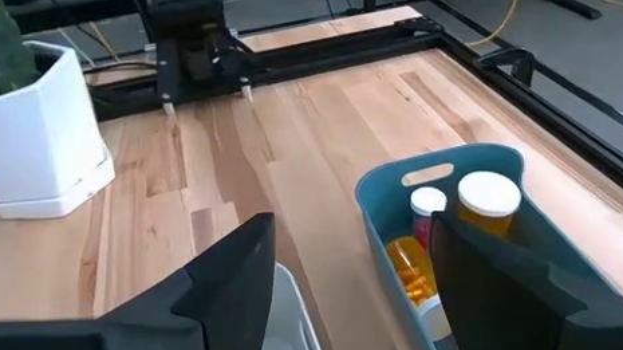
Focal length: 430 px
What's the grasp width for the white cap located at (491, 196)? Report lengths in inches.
About 1.8 in.
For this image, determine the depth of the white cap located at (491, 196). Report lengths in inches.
About 12.9 in.
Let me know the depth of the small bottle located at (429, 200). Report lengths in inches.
About 13.2 in.
